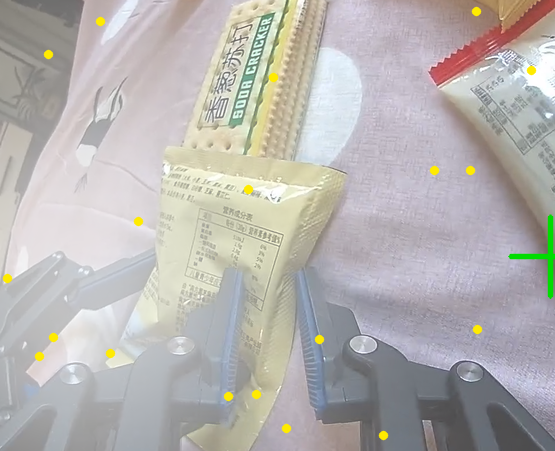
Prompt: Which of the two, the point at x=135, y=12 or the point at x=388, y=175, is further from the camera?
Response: the point at x=135, y=12

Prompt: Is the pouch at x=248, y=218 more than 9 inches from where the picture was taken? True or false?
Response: false

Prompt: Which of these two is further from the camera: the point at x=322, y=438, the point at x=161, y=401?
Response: the point at x=322, y=438

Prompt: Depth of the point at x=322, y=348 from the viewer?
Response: 3.3 inches

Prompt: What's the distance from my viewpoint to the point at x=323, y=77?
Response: 5.6 inches

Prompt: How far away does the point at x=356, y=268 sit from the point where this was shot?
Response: 4.5 inches

